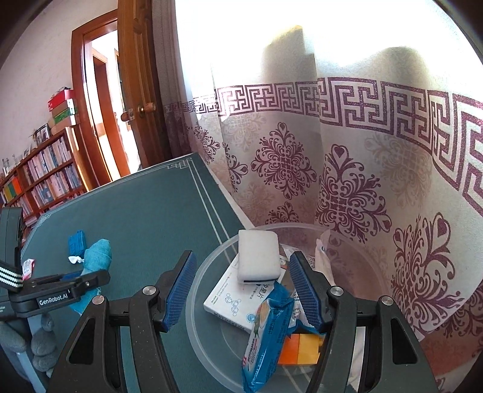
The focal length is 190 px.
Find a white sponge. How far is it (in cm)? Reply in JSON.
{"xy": [258, 255], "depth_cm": 18.9}
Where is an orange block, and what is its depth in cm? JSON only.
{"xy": [302, 351], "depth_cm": 11.9}
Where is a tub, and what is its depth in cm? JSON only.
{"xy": [199, 290], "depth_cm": 18.7}
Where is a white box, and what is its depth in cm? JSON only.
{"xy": [238, 299], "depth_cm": 17.8}
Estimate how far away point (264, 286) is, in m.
0.189
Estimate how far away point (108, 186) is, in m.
0.523
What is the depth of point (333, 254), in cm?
22.8
